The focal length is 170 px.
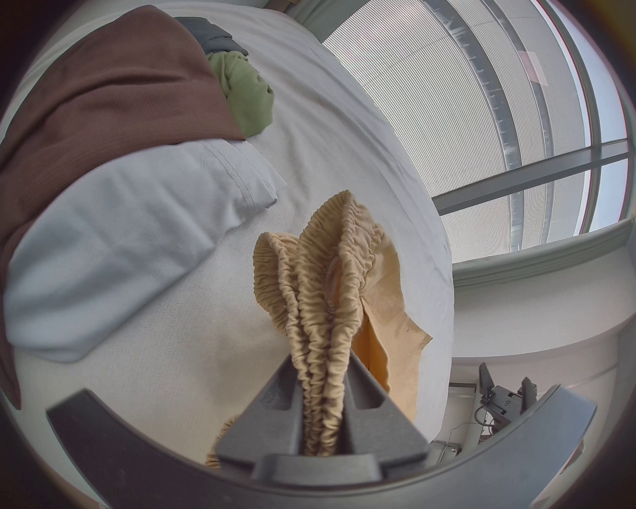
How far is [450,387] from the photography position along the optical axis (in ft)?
4.786

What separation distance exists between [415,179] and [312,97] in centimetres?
72.5

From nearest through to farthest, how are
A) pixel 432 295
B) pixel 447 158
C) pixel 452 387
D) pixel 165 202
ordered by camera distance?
pixel 165 202 → pixel 432 295 → pixel 447 158 → pixel 452 387

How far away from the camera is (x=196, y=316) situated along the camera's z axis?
0.114 m

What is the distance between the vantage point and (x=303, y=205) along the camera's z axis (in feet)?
0.686

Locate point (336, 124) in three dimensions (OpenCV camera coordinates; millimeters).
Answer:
(38, -274, 306)

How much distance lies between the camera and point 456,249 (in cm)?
135.1

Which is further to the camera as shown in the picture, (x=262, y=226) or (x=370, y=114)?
(x=370, y=114)

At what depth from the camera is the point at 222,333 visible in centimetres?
12.5

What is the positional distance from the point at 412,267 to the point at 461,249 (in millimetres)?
1435

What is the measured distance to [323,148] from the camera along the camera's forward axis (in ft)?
0.851

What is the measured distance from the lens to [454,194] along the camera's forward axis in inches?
41.77

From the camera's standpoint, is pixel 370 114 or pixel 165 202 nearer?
pixel 165 202

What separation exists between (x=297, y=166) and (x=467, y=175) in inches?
55.33

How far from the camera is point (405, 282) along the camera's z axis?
1.216 feet

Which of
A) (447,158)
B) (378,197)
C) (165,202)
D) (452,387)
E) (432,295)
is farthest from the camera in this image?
(452,387)

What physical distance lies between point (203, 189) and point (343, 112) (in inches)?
16.21

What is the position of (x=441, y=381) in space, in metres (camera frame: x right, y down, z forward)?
(0.550, 0.559, 0.548)

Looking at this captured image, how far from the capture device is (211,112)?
0.110 m

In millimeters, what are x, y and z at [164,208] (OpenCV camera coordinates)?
(-99, -30, 86)

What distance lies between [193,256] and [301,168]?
0.175 meters

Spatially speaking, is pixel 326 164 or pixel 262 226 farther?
pixel 326 164

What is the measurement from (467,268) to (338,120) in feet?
5.824
